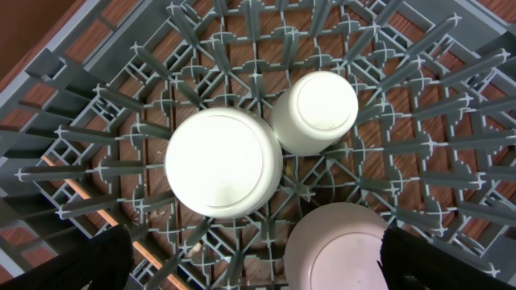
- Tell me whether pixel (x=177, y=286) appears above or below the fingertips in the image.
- Below
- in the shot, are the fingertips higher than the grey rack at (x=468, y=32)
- No
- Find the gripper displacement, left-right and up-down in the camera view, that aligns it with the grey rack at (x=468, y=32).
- 24 cm to the right, 6 cm up
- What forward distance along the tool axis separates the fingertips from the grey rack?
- Roughly 25 cm
